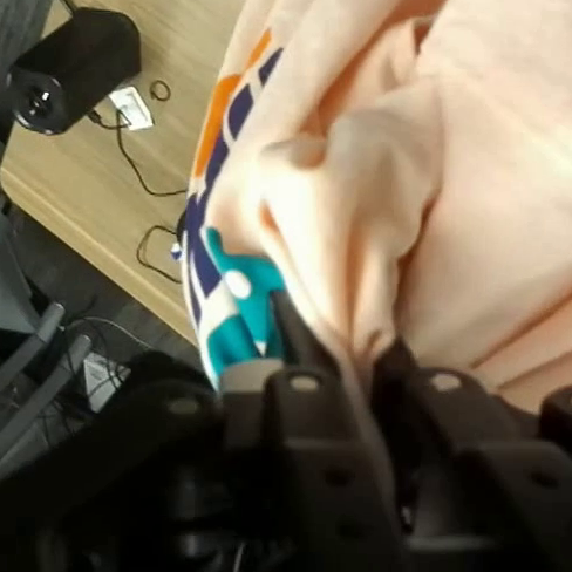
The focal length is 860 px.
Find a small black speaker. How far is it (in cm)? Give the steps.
Pixel: (80, 63)
Edge pixels: (14, 115), (133, 22)
Apparent size = sqrt((133 - 14)**2 + (115 - 22)**2) = 151 px
Physical size ~ 19.9 cm
Depth = focal length * physical size / apparent size = 860 * 19.9 / 151 = 113.3 cm
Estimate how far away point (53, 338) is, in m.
3.266
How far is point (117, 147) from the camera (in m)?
1.304
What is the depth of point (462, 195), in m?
0.156
